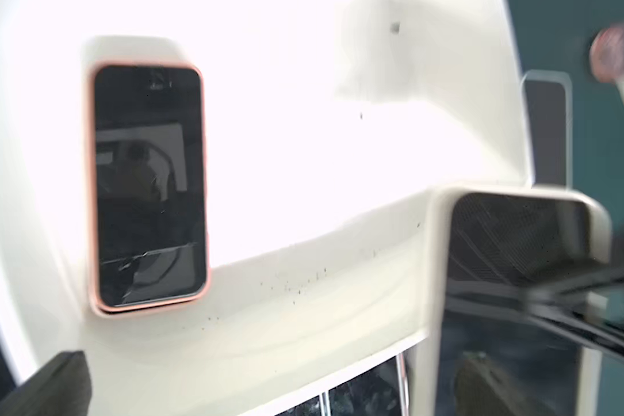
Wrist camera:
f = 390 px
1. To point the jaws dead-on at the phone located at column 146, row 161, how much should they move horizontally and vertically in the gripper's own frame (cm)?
left by 8.1 and down by 2.6
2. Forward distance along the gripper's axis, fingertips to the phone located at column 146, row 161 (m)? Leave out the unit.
0.159
